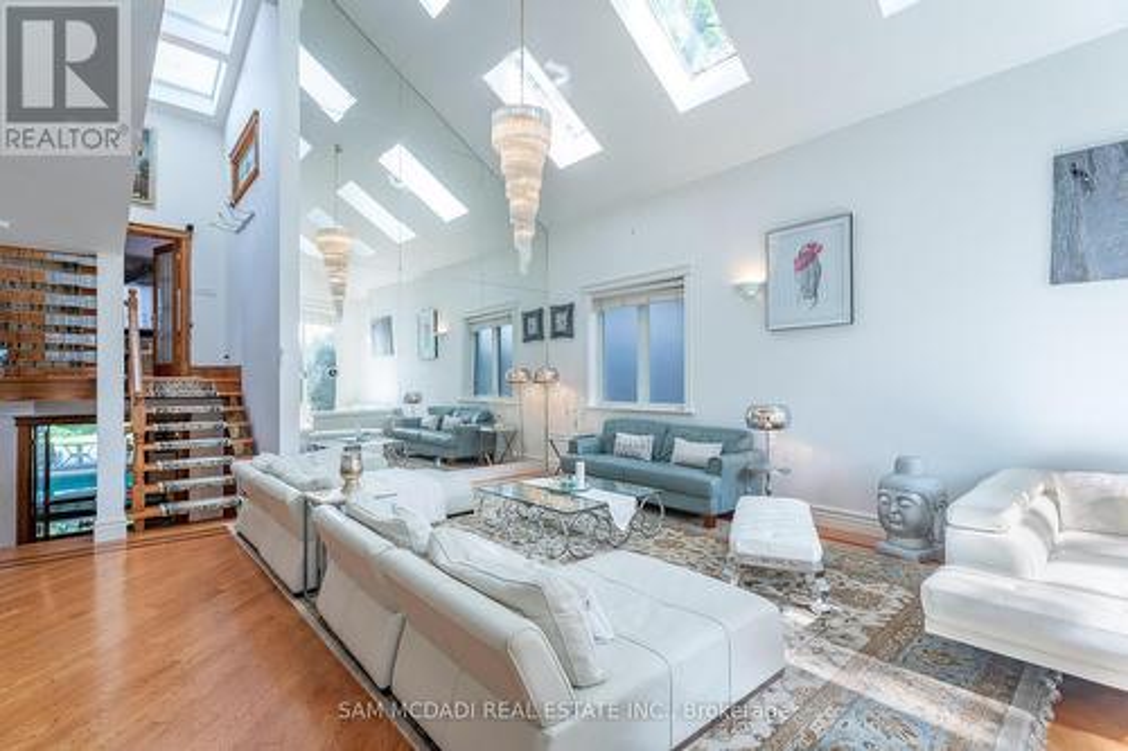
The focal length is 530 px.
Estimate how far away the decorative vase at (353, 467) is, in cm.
327.7
